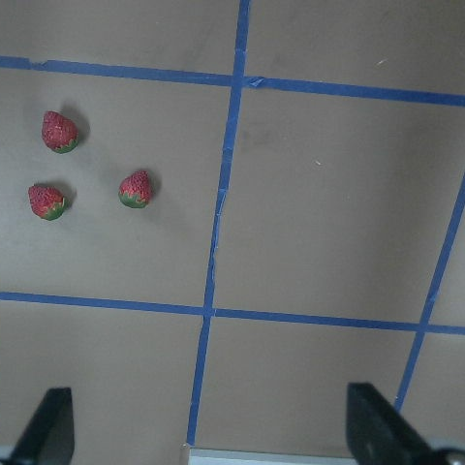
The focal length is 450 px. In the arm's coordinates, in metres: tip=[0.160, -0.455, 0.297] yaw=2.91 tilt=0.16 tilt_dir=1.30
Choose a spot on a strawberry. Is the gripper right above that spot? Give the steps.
Strawberry: pixel (60, 133)
Where the gripper would land: (189, 213)
Offset right in the picture: about -0.113 m
Offset up in the picture: about 0.082 m
Picture right, in the arm's axes = (cos(yaw), sin(yaw)) = (cos(2.91), sin(2.91)) = (-0.973, 0.230)
Picture up, in the arm's axes = (-sin(yaw), cos(yaw)) = (-0.230, -0.973)
Move = offset right * picture right + offset up * picture up = -0.113 * (-0.973, 0.230) + 0.082 * (-0.230, -0.973) = (0.091, -0.106) m
Goal = tip + move = (0.160, -0.455) + (0.091, -0.106) = (0.251, -0.561) m
Distance to move = sqrt(0.091^2 + (-0.106)^2) = 0.140 m
Lined up (within 0.02 m)? 0.140 >= 0.02, so no
